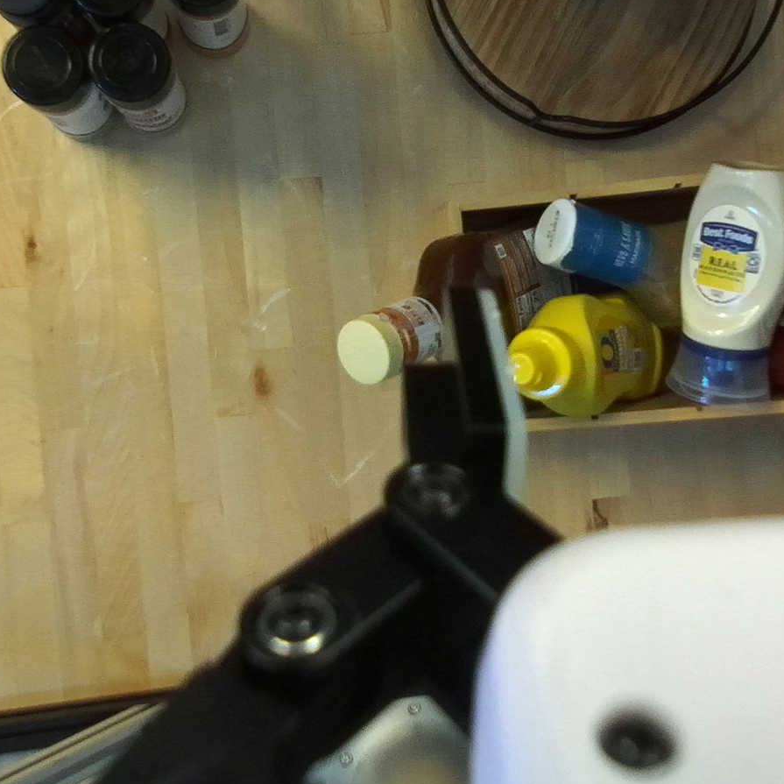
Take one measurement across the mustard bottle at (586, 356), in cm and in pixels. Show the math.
Real size ≈ 7.0 cm
Endpoints: (585, 294), (588, 415)
Size in pixels = √((588 − 585)² + (415 − 294)²) = 121 px
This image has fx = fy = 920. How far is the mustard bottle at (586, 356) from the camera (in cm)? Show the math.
Distance = focal length × real size ÷ size in pixels = 920 × 7.0 ÷ 121 = 53.2 cm
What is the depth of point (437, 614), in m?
0.114
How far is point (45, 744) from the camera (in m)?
0.589
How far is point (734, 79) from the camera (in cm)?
65.3
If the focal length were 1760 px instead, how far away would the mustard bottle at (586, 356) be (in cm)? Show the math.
Distance = focal length × real size ÷ size in pixels = 1760 × 7.0 ÷ 121 = 101.8 cm
